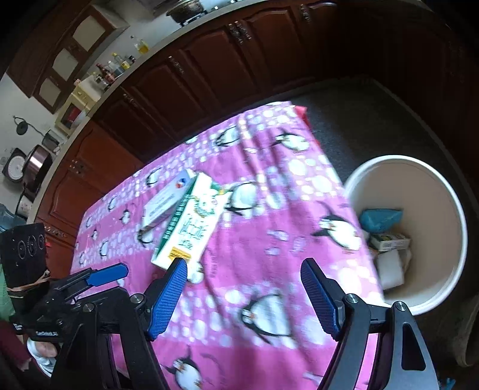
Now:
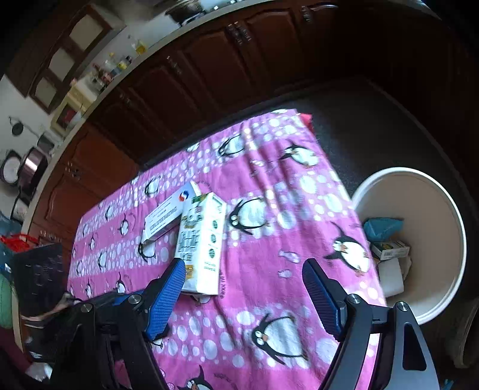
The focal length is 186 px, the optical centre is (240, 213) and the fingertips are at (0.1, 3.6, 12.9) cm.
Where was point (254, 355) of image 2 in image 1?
[242, 334]
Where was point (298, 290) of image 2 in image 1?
[284, 266]
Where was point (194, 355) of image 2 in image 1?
[183, 335]
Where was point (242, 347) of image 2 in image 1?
[230, 326]
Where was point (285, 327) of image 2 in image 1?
[272, 305]
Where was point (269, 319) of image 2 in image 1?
[257, 297]
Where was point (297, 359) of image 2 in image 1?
[284, 338]
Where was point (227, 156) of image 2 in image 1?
[223, 145]
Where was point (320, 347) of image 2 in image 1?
[306, 325]
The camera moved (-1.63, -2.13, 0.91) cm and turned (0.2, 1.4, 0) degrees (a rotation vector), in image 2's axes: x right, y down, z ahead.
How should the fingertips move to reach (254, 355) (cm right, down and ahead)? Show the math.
Match in image 1: (242, 334)
Lens distortion: too large to triangulate
Estimated depth: about 14.1 cm
Right of the camera: about 1.4 cm
Down from the camera: about 13.9 cm
Offset = (right, down, depth) - fingertips = (1.4, 13.9, 14.1) - (0.1, 3.6, 12.9) = (1.3, 10.3, 1.2) cm
Between the fingers? no
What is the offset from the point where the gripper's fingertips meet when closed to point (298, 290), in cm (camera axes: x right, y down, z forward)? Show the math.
Match in image 1: (284, 266)
Lens distortion: too large to triangulate
Estimated depth: about 16.0 cm
Right of the camera: about 5.5 cm
Down from the camera: about 7.4 cm
Offset = (right, down, depth) - fingertips = (5.5, 7.4, 16.0) - (0.1, 3.6, 12.9) = (5.4, 3.8, 3.1) cm
Between the fingers? no
